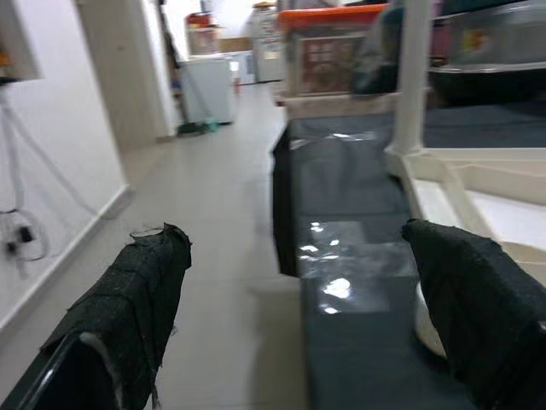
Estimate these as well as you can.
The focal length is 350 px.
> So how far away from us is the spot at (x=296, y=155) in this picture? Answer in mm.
627 mm
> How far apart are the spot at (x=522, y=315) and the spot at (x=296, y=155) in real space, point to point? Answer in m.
0.576 m
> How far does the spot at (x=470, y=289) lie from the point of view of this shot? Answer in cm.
7.3 cm
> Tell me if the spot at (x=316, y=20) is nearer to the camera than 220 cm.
yes
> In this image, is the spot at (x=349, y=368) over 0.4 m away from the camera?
no
